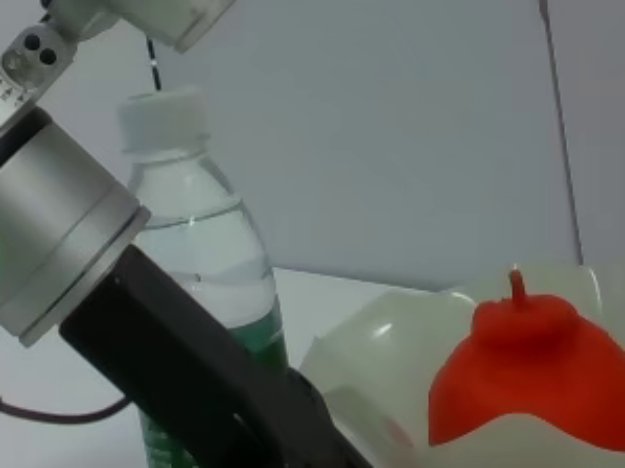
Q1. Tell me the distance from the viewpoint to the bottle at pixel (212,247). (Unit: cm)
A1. 44.4 cm.

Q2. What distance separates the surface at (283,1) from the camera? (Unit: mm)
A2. 856 mm.

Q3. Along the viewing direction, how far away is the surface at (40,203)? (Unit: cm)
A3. 35.5 cm.

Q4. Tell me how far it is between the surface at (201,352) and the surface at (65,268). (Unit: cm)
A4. 4.7 cm.

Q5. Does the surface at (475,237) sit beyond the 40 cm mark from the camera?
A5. Yes.

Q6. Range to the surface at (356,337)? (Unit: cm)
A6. 56.2 cm.

